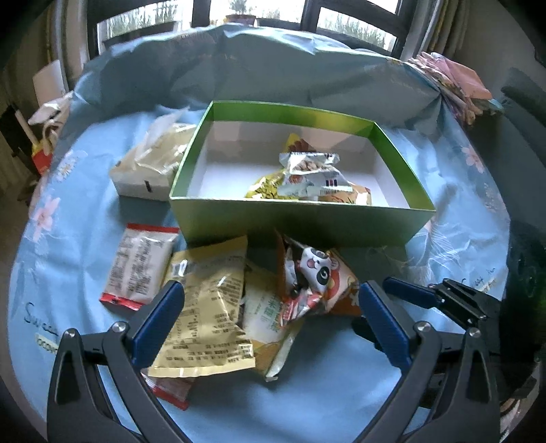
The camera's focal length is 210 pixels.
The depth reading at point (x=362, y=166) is 32 cm.
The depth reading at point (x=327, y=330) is 17 cm.
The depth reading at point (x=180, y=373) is 11 cm.
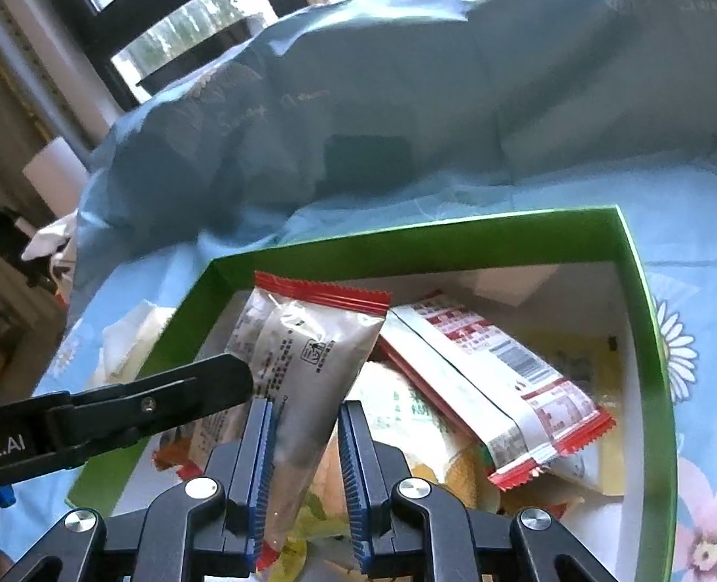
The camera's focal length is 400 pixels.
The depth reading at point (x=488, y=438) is 13 cm.
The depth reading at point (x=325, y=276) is 26 cm.
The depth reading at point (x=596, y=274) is 20 cm.
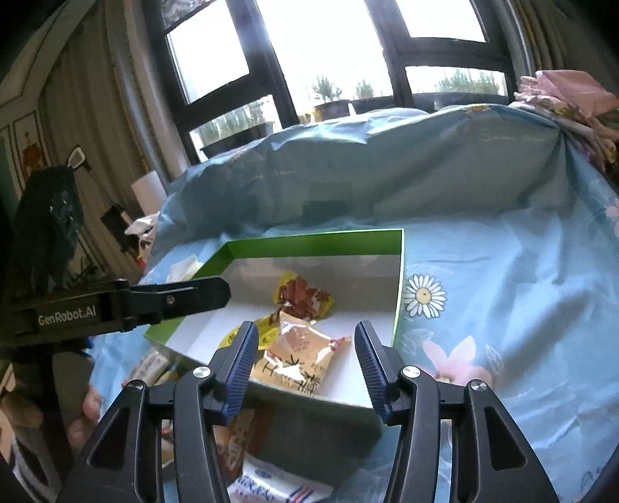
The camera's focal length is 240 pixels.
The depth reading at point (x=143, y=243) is 70 cm.
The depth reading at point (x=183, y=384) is 7 cm.
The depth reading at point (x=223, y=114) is 107 cm.
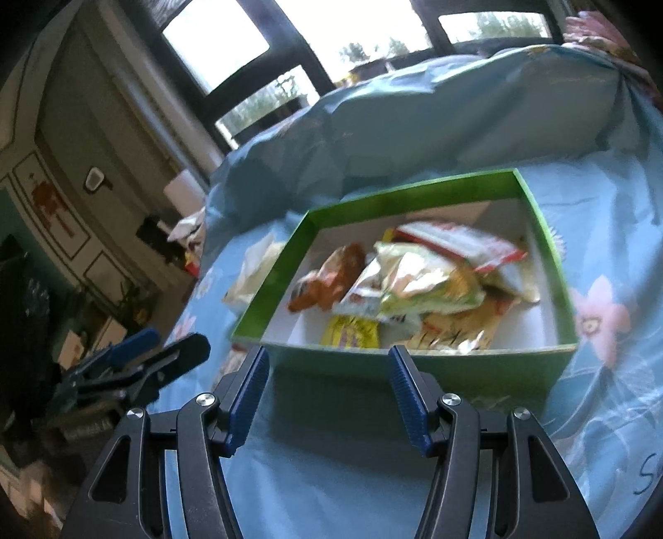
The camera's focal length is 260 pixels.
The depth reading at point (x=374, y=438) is 17 cm.
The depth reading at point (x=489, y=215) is 24 cm.
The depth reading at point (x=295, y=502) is 15 cm.
